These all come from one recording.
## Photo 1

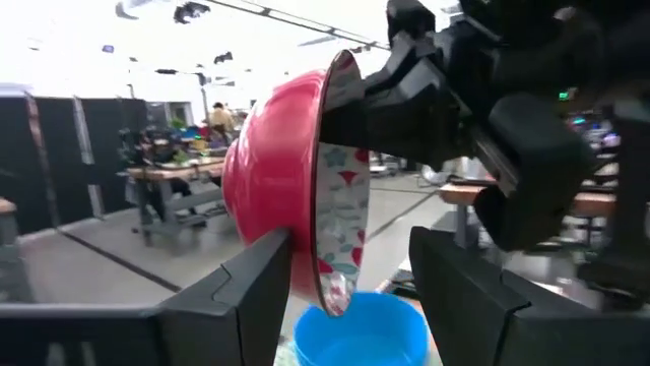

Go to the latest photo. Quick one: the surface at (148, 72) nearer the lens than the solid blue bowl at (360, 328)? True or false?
False
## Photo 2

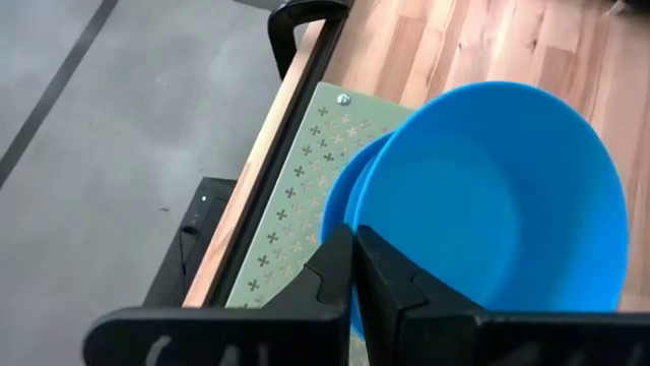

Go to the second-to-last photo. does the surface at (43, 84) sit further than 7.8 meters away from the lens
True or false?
False
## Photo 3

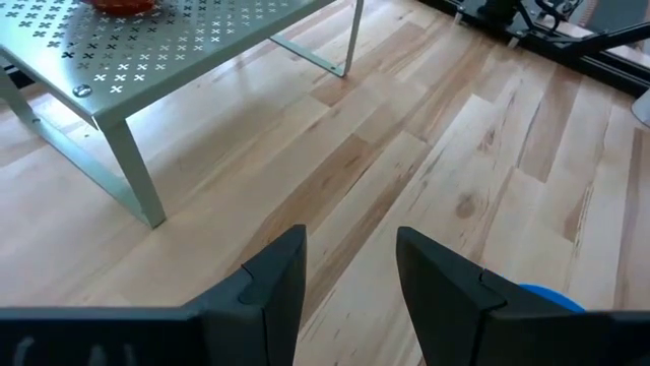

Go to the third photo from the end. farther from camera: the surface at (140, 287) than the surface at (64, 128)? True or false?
False
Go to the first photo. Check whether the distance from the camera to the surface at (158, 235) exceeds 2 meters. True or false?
True
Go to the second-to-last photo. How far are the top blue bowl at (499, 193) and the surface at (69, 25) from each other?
Estimated: 2.00 meters.
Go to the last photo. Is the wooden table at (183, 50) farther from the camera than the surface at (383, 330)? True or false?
False
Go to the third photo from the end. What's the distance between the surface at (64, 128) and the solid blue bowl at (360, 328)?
Somewhere around 5.06 meters.
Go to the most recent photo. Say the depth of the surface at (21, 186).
Approximately 0.30 meters.
